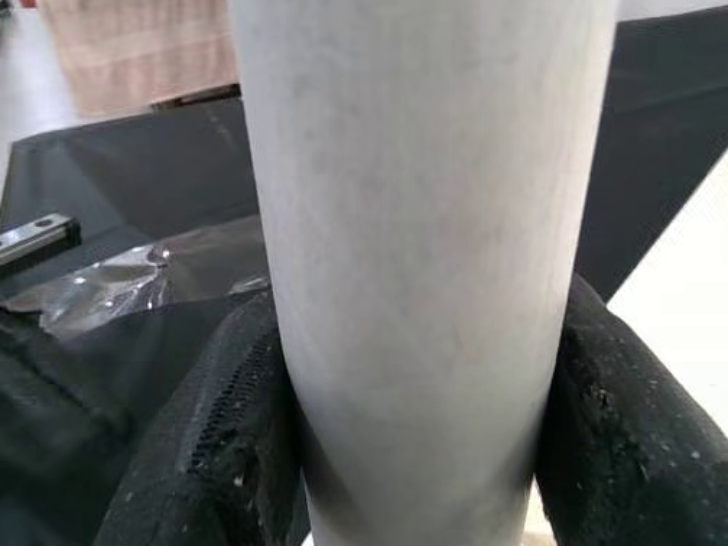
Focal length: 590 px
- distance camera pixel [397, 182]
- 2.0 in or so.
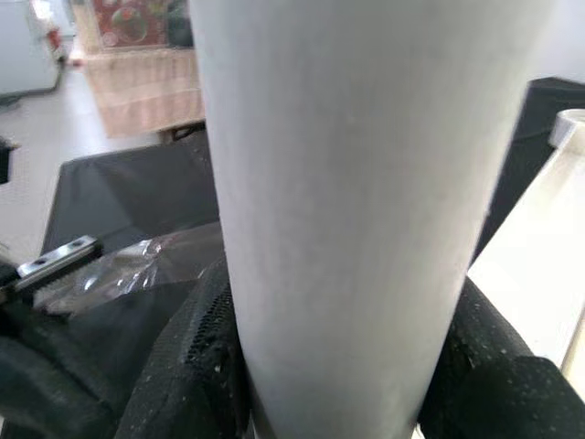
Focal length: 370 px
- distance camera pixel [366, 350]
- 2.1 in or so.
